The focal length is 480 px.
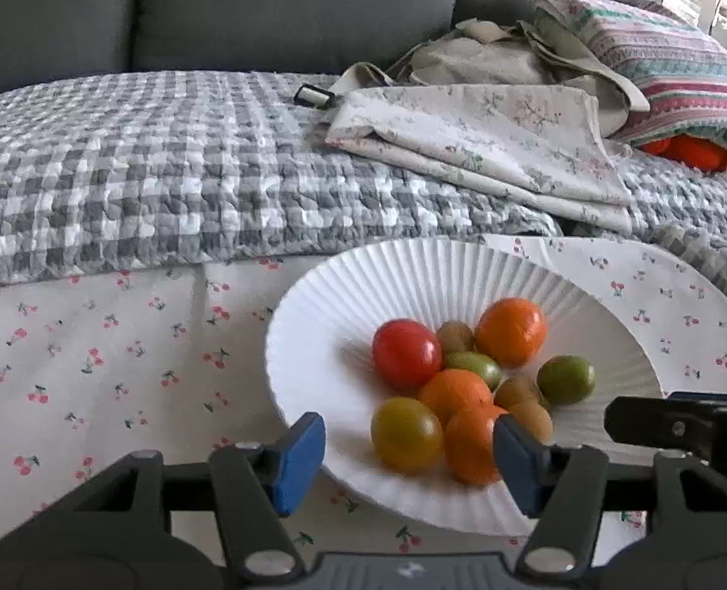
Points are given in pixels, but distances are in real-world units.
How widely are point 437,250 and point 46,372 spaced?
0.266 m

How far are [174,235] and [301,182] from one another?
10.8 cm

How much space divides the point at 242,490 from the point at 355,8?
808mm

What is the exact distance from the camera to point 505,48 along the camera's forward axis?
0.630m

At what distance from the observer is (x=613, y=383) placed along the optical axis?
240 millimetres

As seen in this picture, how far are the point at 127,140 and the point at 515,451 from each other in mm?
400

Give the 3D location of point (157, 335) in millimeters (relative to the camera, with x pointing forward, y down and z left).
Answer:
(275, 24, 128)

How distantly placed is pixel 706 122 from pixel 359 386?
1.881ft

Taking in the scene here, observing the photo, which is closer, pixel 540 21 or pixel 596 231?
pixel 596 231

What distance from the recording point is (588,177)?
43.5 cm

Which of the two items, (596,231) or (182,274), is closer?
(182,274)

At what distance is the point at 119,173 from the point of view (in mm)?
333

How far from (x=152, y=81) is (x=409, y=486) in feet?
2.226

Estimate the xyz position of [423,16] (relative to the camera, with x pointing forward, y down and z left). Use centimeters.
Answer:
(72.6, -49.0, -9.4)

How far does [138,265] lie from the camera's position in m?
0.316

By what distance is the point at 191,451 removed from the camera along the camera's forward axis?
0.700ft

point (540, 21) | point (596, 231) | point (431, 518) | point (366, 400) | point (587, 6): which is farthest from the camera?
point (540, 21)

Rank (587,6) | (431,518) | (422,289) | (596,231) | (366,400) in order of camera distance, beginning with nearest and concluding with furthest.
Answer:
(431,518) < (366,400) < (422,289) < (596,231) < (587,6)

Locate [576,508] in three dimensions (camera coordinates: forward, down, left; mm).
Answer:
(68, 36, -35)

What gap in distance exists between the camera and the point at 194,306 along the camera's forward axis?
298 mm

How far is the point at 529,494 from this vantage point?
0.301ft

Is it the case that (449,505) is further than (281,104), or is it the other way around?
(281,104)

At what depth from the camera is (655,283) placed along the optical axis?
34.6cm
